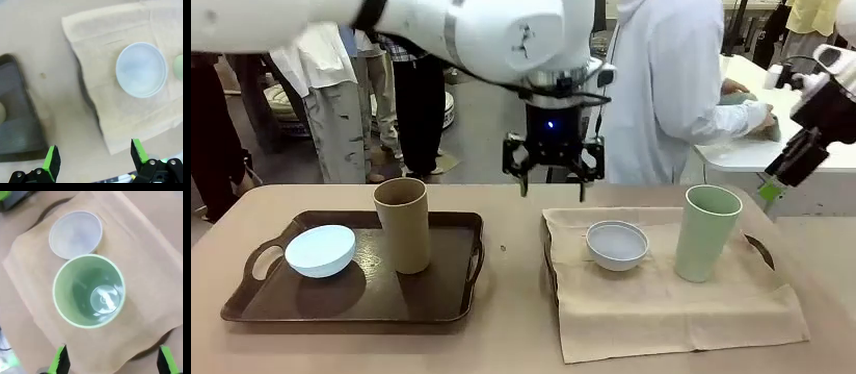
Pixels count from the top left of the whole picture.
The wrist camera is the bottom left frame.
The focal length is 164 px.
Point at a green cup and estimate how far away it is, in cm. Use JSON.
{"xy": [88, 291], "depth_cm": 32.1}
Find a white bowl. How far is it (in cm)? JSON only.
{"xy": [75, 233], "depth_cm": 32.8}
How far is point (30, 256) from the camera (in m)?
0.350
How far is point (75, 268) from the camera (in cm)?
21.0
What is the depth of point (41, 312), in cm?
36.0
